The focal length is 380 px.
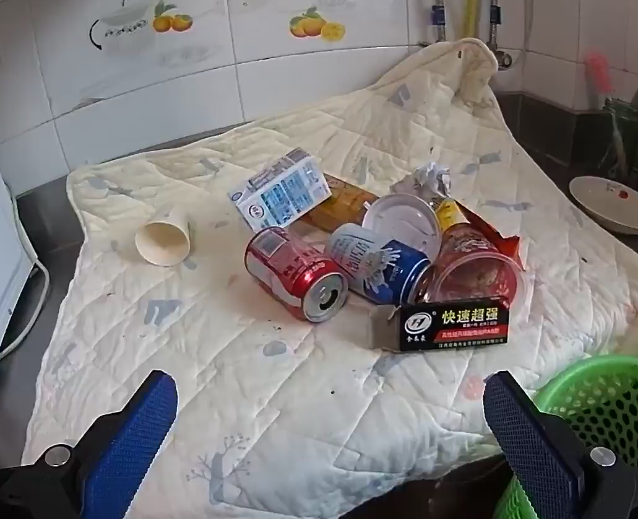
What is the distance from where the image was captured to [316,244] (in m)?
0.495

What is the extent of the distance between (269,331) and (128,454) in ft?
0.998

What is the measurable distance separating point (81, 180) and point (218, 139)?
0.241m

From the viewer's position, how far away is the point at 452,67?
533mm

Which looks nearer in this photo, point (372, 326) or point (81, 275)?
point (372, 326)

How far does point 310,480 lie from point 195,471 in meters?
0.093

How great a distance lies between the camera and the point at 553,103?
670mm

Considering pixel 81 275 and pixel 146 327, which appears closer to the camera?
pixel 146 327

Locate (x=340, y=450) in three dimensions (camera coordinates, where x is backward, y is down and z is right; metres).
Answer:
(-0.272, 0.149, 0.016)

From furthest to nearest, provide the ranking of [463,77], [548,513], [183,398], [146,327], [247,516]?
[463,77] → [146,327] → [183,398] → [247,516] → [548,513]

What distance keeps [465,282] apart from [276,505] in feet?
0.854

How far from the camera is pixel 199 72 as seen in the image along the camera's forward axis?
1.808 feet

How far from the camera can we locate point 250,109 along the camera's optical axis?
24.23 inches

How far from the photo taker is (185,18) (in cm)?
49.2

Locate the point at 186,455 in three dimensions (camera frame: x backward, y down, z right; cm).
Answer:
(-27.0, 16.0, -11.0)

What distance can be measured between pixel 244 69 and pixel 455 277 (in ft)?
1.568

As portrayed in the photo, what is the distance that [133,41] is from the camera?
48.2 cm

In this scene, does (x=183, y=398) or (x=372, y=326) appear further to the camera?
(x=372, y=326)

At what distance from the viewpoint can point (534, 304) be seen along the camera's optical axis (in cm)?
36.5

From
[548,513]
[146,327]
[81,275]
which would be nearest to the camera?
[548,513]

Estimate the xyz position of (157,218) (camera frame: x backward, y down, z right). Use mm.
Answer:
(-469, -55, -212)

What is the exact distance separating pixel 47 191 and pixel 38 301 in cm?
21.4

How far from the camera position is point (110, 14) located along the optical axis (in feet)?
1.445
